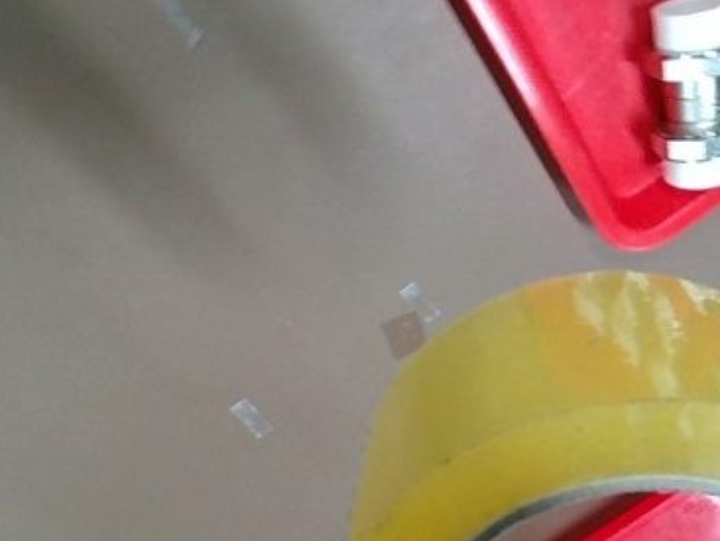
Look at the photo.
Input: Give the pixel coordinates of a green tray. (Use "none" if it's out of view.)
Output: none
